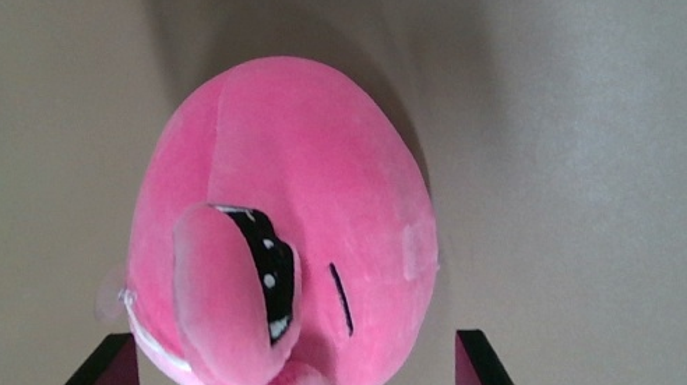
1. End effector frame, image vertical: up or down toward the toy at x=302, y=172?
Up in the wrist-cam view.
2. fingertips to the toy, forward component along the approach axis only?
2.5 in more.
